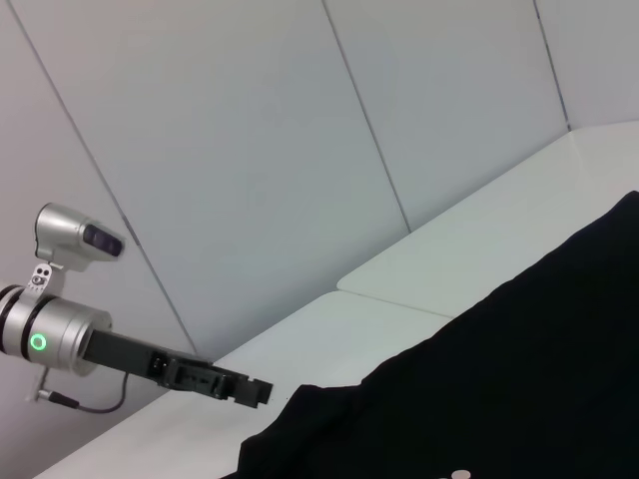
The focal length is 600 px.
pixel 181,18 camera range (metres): 0.80
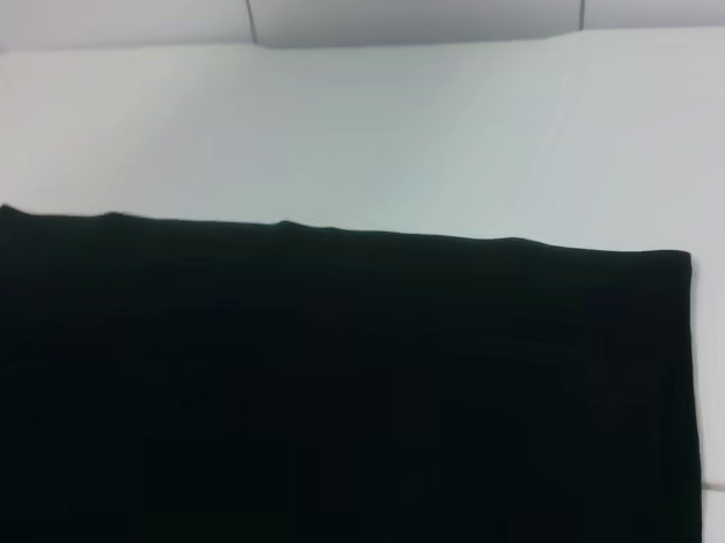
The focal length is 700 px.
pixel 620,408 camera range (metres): 0.35
